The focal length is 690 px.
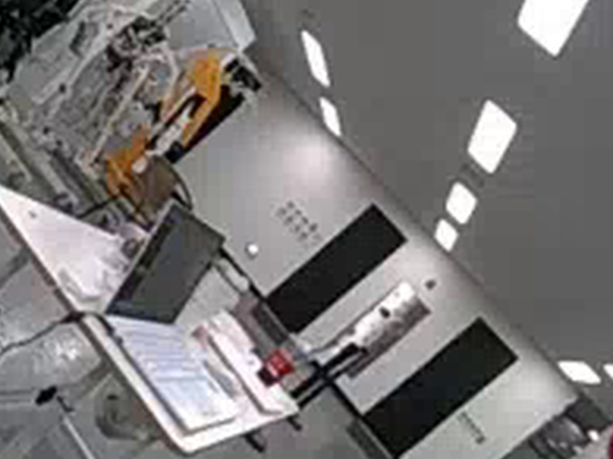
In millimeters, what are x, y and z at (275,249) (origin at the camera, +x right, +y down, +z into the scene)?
(-426, 253, 8614)

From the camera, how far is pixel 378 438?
9040 mm

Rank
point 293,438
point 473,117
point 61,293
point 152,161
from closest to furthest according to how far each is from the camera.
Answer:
point 61,293 < point 152,161 < point 473,117 < point 293,438

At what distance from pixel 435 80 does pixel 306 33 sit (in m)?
2.014

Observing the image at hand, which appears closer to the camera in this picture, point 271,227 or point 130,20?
point 130,20

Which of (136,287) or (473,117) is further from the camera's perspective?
(473,117)

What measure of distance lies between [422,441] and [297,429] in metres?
3.366

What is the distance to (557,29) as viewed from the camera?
3440 millimetres

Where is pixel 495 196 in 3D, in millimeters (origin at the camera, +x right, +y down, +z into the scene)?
(1626, -296, 6325)

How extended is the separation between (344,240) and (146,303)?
7.671 m

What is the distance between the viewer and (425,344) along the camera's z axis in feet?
29.945

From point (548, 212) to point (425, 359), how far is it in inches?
156.30

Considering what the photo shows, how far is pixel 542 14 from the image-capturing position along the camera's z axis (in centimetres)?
344.2

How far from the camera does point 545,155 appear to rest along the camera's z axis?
16.017ft

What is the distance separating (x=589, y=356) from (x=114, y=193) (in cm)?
525.9

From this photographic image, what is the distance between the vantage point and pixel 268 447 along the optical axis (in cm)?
495.1

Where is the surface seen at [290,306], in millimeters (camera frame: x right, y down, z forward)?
(-235, 980, 8803)

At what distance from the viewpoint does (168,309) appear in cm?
139.4

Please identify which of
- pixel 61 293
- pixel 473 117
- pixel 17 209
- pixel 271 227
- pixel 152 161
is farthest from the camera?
pixel 271 227

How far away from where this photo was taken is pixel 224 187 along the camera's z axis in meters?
8.550

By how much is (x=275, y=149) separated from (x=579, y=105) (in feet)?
16.427

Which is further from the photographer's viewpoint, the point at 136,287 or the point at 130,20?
the point at 130,20

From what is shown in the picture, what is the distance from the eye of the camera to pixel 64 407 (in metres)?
1.144
